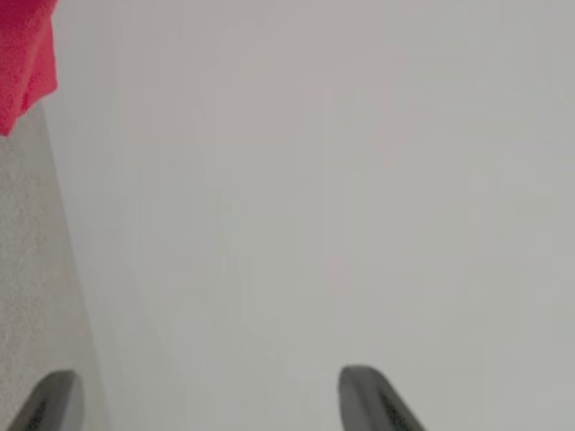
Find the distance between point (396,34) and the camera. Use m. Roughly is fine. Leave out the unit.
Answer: 0.56
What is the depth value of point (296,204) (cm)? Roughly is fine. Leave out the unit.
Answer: 64
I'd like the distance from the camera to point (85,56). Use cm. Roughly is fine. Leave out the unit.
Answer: 56
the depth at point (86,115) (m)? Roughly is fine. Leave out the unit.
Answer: 0.59
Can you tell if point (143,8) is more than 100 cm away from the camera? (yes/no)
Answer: No
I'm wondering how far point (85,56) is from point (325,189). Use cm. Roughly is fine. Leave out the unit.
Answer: 25
